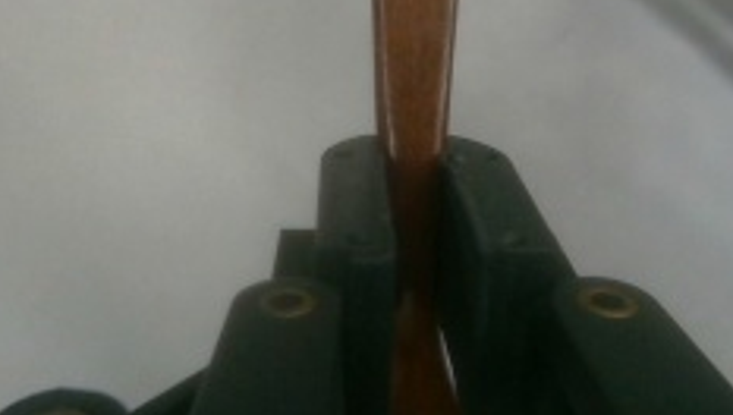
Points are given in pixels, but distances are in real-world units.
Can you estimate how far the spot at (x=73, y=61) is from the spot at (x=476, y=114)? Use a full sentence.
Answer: The Euclidean distance from the spot at (x=476, y=114) to the spot at (x=73, y=61) measures 9.9 cm.
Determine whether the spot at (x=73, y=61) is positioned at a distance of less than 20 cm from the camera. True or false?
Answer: true
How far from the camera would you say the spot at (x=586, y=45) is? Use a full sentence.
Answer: The camera is separated from the spot at (x=586, y=45) by 16.5 cm.
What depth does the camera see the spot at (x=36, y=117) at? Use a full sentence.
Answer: From the viewpoint of this photo, the spot at (x=36, y=117) is 16.2 cm away.
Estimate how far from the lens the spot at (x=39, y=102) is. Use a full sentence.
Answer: From where the picture was taken, the spot at (x=39, y=102) is about 16.2 cm away.
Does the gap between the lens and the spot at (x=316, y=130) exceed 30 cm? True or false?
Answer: false
